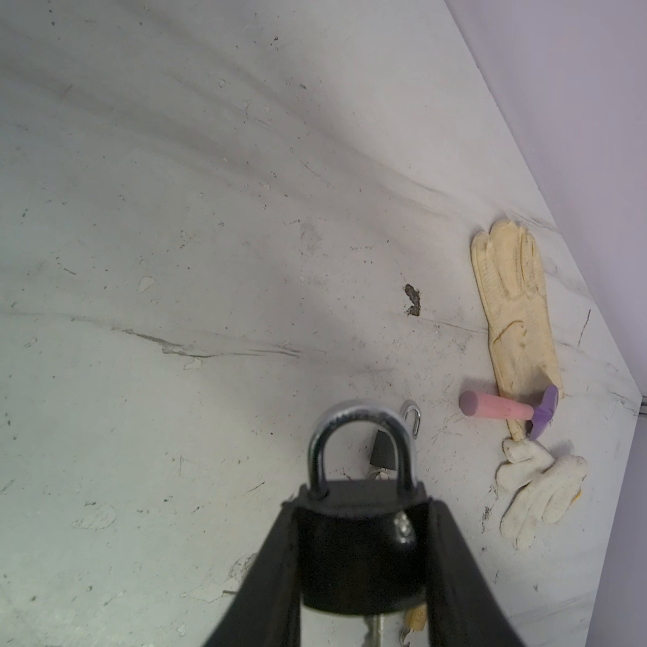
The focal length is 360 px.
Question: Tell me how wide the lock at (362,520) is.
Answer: Approximately 3.1 centimeters

